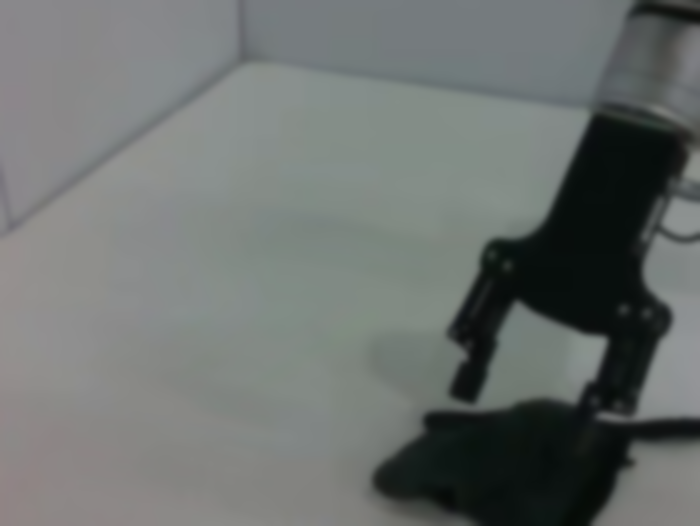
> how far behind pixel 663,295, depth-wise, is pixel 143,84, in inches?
6.0 inches, approximately.
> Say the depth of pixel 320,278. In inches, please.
The camera is 24.7 inches from pixel 320,278.
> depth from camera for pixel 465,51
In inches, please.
Pixel 465,51 sits about 35.8 inches away.
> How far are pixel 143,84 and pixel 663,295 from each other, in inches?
That's roughly 17.2 inches.
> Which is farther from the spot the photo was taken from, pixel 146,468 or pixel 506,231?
Pixel 506,231 is more distant.
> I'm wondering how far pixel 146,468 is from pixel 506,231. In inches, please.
~13.3 inches
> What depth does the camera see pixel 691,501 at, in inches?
About 18.4 inches from the camera.
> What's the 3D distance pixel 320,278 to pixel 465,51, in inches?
approx 14.7 inches
